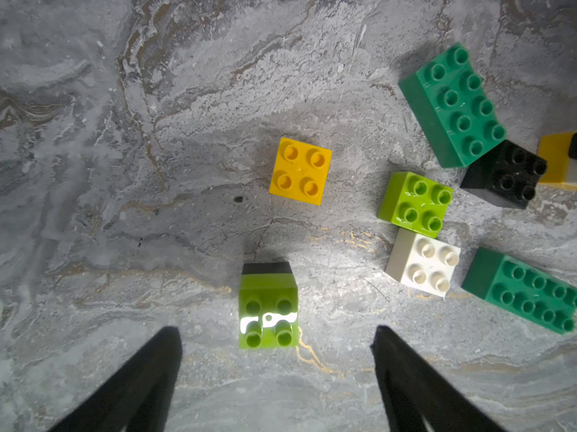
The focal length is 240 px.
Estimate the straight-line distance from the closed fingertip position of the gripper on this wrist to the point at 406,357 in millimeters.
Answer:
45

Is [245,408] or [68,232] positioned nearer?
[68,232]

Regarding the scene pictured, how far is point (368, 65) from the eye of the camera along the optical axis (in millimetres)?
159

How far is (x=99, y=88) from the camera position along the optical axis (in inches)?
5.59

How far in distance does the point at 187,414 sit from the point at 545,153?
0.30 metres

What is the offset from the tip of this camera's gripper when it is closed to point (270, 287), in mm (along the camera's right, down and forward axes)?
(-5, -13, 30)

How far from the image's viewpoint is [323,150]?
142 millimetres

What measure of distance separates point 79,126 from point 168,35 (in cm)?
7.6

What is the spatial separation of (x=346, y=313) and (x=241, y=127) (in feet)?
0.46

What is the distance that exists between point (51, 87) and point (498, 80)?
291 millimetres

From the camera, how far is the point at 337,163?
0.17 m

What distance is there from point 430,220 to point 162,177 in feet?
0.55

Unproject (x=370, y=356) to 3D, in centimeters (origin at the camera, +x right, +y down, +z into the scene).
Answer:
(6.0, 9.6, 18.5)

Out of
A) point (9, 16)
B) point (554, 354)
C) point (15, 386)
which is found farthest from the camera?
point (554, 354)

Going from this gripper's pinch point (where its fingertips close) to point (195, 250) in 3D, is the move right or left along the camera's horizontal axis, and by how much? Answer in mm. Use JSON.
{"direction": "left", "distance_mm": 58}

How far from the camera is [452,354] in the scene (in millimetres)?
193

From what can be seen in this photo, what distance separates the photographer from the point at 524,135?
178 mm

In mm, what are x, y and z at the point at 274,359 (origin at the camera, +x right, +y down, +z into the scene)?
(-11, 95, 176)

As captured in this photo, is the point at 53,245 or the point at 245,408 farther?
the point at 245,408

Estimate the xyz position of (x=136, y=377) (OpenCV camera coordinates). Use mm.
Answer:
(-44, 43, 70)

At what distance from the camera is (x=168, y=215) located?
0.510ft

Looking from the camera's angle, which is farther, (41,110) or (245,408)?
(245,408)

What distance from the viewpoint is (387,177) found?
170 mm

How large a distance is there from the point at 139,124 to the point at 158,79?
1.13 inches

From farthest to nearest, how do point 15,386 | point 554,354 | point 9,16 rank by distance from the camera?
point 554,354
point 15,386
point 9,16

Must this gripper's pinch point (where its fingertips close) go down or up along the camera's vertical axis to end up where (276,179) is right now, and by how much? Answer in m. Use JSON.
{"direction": "up", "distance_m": 0.067}

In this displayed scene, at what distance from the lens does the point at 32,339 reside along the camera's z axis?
0.507 ft
